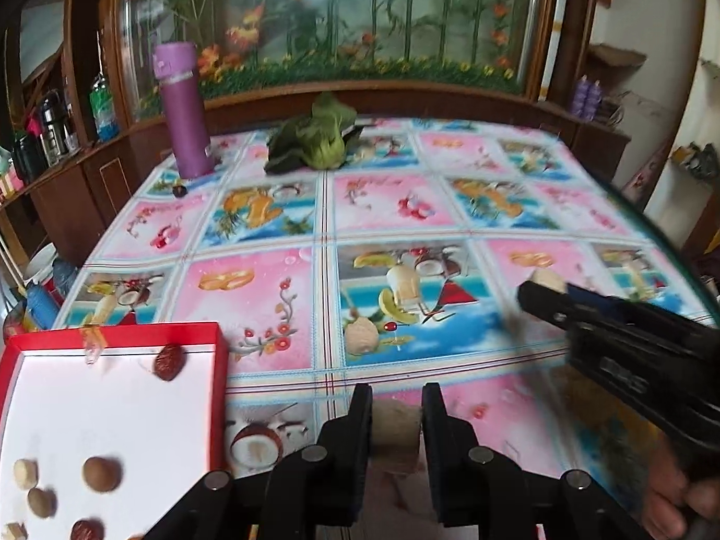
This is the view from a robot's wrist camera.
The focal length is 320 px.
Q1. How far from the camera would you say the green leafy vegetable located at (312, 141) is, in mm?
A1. 354

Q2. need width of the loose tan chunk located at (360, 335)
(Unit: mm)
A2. 22

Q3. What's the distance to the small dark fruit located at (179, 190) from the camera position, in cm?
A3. 34.1

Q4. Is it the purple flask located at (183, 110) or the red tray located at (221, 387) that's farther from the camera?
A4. purple flask

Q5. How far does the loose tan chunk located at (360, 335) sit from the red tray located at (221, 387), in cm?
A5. 9.7

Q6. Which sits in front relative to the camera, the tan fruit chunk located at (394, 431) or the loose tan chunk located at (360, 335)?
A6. tan fruit chunk

